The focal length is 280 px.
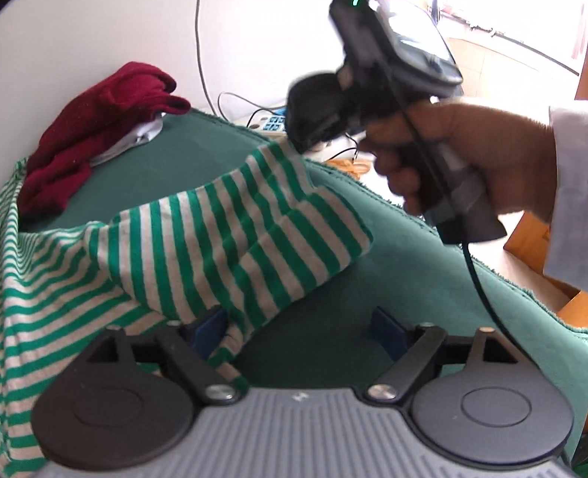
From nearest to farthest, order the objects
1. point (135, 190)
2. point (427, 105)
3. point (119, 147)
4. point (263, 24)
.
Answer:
point (427, 105), point (135, 190), point (119, 147), point (263, 24)

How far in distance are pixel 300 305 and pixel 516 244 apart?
56.96 inches

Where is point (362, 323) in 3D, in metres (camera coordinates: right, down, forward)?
(0.041, 0.051, 0.160)

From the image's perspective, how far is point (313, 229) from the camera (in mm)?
184

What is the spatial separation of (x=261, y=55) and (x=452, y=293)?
2.418 feet

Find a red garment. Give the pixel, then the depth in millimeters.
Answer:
(97, 134), 300 millimeters

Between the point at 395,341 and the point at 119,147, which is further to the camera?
the point at 119,147

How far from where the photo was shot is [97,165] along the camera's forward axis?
31.8cm

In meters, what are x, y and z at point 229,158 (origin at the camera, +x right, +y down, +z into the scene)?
(-0.071, -0.088, 0.293)

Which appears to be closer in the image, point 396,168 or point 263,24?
point 396,168

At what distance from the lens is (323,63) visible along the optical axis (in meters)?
0.805

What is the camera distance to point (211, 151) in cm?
30.7

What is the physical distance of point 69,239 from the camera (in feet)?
0.612

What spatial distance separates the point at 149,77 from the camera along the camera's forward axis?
35.2 cm

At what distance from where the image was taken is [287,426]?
0.049 m

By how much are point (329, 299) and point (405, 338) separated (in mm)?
71

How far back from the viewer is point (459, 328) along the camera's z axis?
0.153 m

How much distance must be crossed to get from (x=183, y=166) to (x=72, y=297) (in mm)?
184

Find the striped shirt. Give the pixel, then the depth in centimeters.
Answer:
(205, 238), 19.7 centimeters
